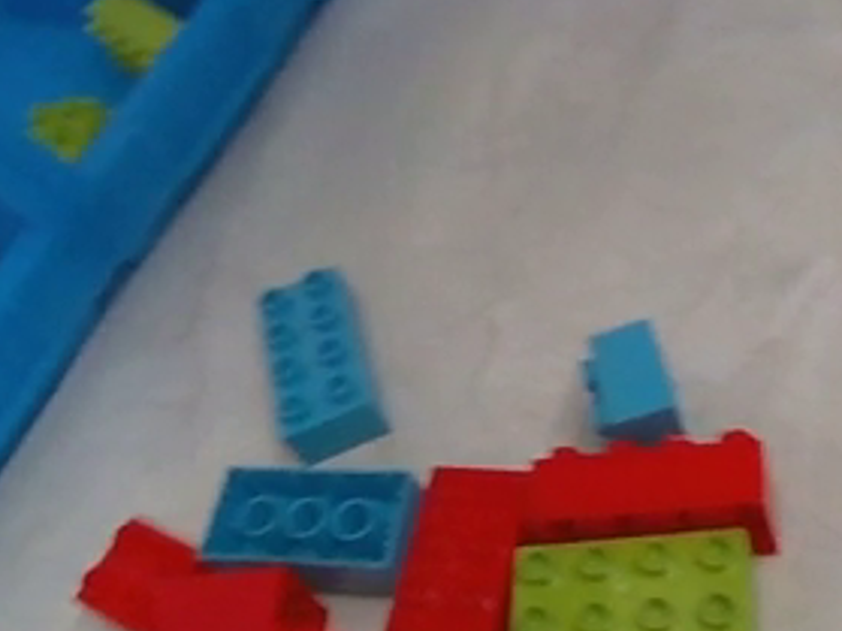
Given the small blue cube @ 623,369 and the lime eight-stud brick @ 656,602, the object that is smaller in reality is the small blue cube.
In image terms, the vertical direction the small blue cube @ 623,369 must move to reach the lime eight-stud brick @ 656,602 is down.
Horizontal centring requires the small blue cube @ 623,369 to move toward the left.
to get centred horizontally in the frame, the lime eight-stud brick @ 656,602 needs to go left.
